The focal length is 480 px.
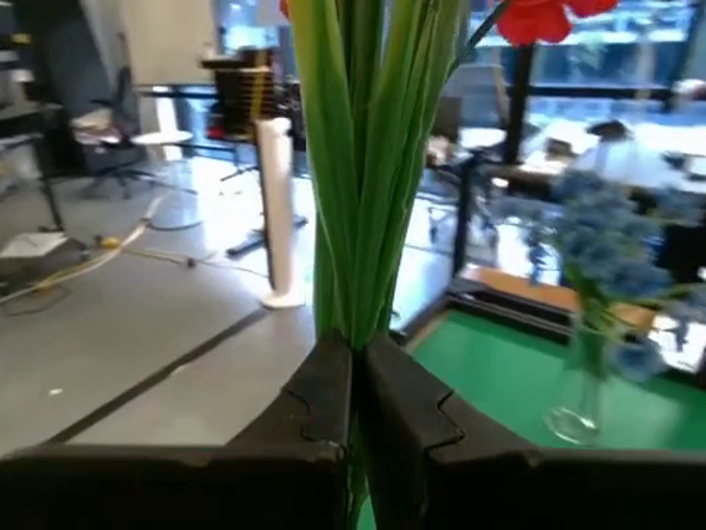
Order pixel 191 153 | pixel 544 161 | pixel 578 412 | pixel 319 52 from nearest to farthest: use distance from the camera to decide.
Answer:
pixel 319 52
pixel 578 412
pixel 544 161
pixel 191 153

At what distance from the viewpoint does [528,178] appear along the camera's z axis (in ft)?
3.202

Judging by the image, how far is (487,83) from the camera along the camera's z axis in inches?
112.23

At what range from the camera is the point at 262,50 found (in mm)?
2114

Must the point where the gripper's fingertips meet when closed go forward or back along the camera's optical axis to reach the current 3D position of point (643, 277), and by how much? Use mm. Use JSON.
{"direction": "forward", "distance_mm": 295}

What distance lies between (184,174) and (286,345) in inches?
115.41

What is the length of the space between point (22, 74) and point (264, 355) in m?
1.916

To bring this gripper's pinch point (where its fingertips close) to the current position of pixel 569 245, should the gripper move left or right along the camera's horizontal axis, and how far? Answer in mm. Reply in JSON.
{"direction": "right", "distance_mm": 188}

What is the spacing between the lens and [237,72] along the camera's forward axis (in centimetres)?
224.4

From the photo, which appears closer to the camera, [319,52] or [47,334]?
[319,52]

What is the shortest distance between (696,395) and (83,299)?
8.650 ft

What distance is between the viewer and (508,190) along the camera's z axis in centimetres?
102.2

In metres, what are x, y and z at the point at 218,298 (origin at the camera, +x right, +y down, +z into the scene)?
(-0.719, 0.176, 2.482)

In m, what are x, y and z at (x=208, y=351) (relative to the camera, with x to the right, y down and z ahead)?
(-0.645, 0.382, 2.061)

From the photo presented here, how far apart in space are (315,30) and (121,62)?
4.619 metres

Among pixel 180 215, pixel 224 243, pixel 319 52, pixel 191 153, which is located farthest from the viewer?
pixel 191 153

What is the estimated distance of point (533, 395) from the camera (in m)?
0.610

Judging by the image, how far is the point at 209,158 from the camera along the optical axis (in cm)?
450.0

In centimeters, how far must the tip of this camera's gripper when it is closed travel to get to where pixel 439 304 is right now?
67.9

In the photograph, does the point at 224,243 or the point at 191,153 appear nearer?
the point at 224,243

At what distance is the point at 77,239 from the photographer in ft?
9.397

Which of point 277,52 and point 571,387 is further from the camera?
point 277,52

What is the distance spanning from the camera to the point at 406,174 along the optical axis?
10.1 cm

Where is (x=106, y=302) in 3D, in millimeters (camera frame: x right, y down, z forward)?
(-1316, 200, 2426)

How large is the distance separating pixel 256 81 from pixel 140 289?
4.228 ft

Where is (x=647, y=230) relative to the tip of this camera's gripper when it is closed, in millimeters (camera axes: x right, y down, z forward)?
(244, -49, 308)

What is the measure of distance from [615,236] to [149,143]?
4.089 meters
